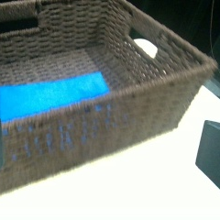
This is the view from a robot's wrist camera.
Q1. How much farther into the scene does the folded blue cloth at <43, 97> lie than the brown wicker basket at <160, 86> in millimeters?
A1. About 98 millimeters

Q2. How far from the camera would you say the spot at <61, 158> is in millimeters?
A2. About 233 millimeters

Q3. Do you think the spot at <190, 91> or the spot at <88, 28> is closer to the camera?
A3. The spot at <190, 91>

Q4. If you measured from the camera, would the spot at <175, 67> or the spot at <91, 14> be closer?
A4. The spot at <175, 67>

